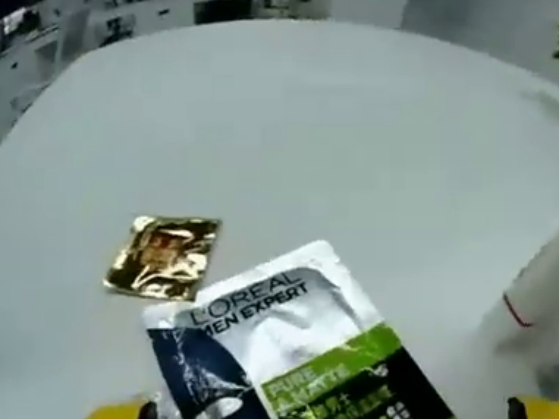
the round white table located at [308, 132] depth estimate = 29.3 cm
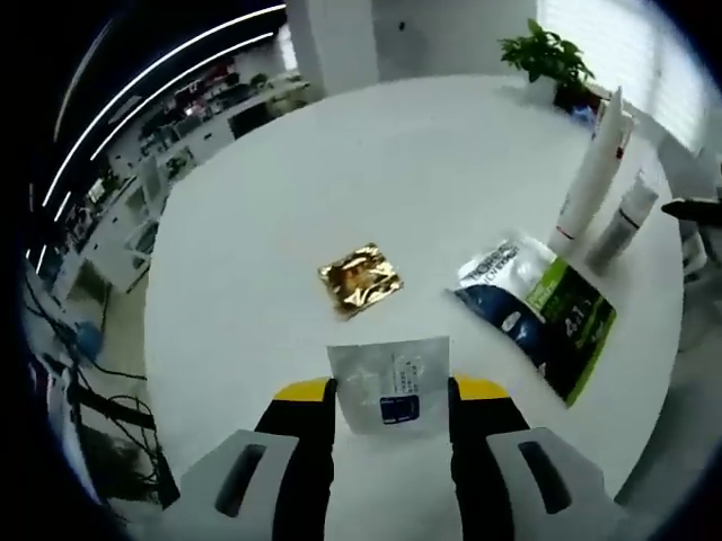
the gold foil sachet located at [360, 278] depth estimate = 22.3 cm
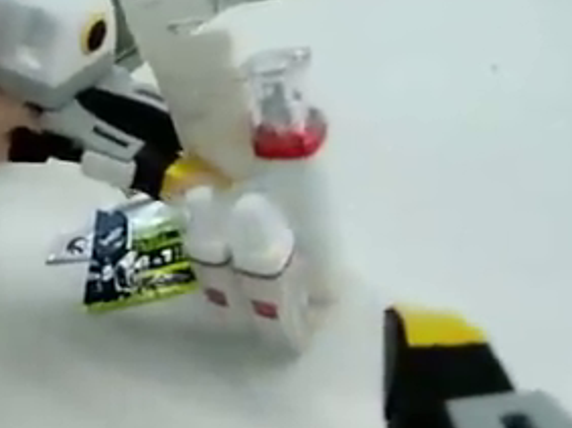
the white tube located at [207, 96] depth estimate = 22.7 cm
